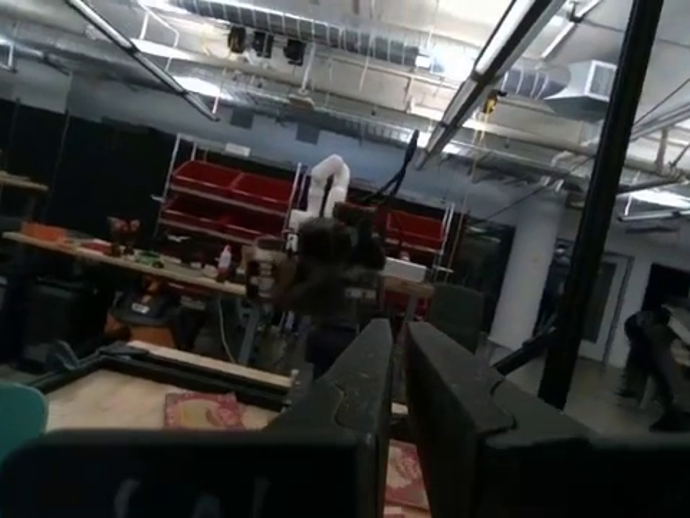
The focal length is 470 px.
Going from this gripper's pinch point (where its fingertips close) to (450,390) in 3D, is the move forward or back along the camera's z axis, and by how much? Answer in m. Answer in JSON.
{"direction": "back", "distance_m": 0.038}

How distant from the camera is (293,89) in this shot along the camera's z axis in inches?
175.23

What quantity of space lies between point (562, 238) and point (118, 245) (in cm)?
410.8

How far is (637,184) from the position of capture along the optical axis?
14.225 feet

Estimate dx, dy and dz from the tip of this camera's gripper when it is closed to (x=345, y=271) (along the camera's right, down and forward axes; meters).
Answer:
(-0.013, -0.005, 0.455)

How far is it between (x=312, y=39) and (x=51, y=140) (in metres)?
2.354

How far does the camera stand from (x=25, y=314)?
2.756 m

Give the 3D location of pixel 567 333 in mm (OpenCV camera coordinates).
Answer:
(347, 116, 710)

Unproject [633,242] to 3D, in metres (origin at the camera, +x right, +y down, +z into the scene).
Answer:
(2.952, -0.169, 4.625)

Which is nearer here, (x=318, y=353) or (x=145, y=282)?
(x=318, y=353)

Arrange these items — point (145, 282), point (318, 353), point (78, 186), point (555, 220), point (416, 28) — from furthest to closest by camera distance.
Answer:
point (555, 220) > point (78, 186) > point (416, 28) > point (145, 282) > point (318, 353)

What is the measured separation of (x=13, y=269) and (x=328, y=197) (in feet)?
6.444

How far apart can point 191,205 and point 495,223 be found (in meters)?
3.006

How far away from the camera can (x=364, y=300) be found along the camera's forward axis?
21.52 inches

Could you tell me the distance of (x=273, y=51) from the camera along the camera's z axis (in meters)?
4.200

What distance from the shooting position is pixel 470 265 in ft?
15.650

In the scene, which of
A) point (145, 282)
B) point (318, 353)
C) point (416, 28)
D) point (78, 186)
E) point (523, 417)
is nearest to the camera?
point (523, 417)

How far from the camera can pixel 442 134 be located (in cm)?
437.9

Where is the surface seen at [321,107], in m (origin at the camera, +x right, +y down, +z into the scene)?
(-0.223, -1.461, 4.509)

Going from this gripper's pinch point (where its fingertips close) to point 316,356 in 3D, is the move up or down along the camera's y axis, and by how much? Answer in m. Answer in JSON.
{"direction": "down", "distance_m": 0.137}

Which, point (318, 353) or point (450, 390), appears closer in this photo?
point (450, 390)

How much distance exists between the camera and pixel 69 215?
3.817 m

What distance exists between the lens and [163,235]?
11.218 feet

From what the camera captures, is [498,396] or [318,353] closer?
[498,396]

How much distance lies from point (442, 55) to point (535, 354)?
3.067m

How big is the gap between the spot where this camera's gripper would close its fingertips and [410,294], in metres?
2.793

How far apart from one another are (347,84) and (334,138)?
660 mm
